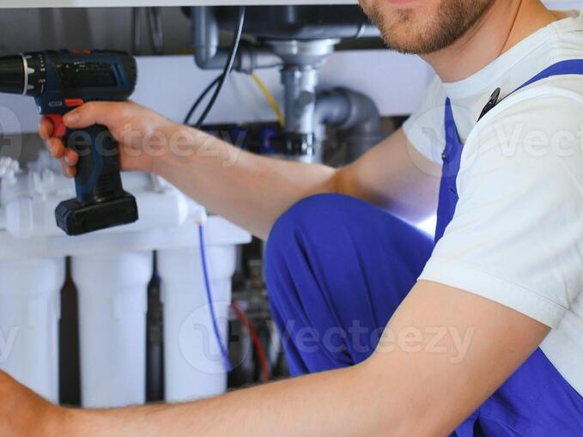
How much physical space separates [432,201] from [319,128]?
1.39ft

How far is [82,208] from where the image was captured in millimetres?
1277

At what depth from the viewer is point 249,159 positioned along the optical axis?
4.58 ft

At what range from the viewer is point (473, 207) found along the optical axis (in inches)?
32.5

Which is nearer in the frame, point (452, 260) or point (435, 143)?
point (452, 260)

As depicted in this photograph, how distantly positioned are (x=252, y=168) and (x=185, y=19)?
20.4 inches

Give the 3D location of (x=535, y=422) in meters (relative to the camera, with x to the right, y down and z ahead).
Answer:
(0.22, 0.18, 0.97)

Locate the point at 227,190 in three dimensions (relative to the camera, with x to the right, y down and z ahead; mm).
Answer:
(-81, -36, 1380)

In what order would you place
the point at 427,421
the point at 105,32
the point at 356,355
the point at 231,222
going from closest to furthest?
the point at 427,421 < the point at 356,355 < the point at 231,222 < the point at 105,32

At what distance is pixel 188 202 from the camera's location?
1.54 m

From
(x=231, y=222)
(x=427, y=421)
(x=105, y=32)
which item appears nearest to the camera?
(x=427, y=421)

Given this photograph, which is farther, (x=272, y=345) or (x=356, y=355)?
(x=272, y=345)

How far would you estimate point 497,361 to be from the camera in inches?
31.8

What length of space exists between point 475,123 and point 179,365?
2.46 feet

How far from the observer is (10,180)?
1.52 m

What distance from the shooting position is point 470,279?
0.80m

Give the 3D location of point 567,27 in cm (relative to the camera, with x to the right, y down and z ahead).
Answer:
(25, -17, 99)

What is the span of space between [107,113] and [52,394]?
1.57ft

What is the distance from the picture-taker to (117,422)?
79 centimetres

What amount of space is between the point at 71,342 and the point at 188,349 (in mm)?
316

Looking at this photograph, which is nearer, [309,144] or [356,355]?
[356,355]

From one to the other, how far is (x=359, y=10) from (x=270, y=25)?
13cm

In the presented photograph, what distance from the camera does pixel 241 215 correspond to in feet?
4.59
